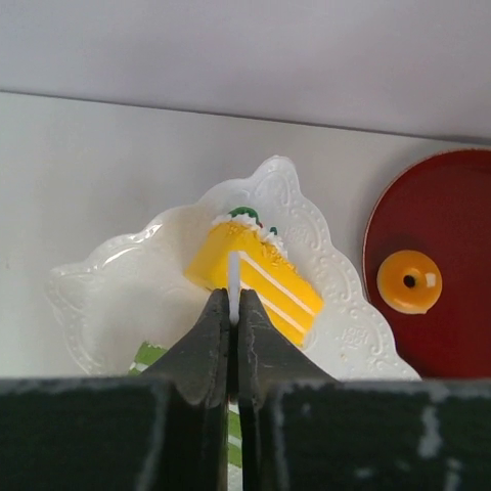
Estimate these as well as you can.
Would cropping away the left half of the photo leave the orange doughnut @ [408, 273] in it? yes
Would you need to subtract from the orange doughnut's x-coordinate to reach the centre's x? yes
